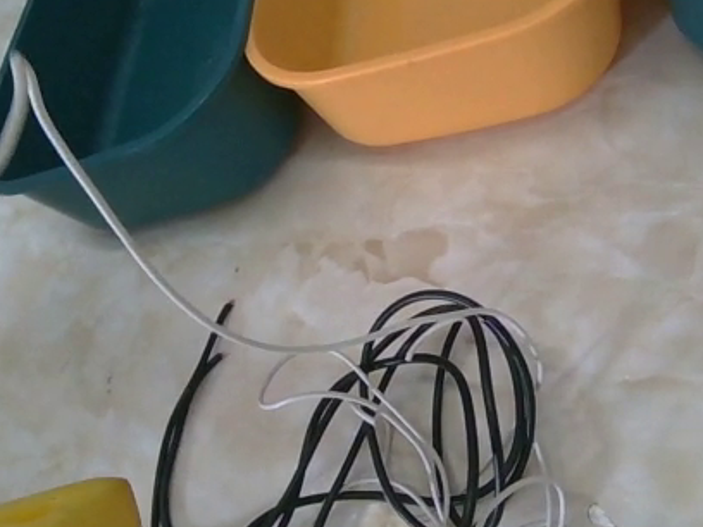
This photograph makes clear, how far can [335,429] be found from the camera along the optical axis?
0.267 metres

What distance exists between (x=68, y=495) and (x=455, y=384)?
0.179 m

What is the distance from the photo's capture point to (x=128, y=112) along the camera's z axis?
1.387 feet

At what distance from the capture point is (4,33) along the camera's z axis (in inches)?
22.03

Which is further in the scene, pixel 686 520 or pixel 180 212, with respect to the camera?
pixel 180 212

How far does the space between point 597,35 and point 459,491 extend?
0.176 meters

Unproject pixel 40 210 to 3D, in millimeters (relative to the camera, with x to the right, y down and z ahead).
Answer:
(-184, -31, 425)

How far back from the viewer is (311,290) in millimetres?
304

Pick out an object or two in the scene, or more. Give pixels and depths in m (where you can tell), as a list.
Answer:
- orange-yellow tray [431,61]: 0.244 m
- teal tray [140,130]

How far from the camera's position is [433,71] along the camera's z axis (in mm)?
250

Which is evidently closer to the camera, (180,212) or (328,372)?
(328,372)

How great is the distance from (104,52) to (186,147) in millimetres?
185

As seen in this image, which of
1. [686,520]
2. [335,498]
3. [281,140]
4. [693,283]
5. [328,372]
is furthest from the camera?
[281,140]

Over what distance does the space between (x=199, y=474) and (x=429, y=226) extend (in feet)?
0.460

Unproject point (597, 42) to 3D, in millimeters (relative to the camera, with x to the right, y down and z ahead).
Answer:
(94, -85, 250)

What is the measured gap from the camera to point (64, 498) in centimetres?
8.8

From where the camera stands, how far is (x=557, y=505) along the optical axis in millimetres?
215

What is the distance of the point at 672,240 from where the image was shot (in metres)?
0.236
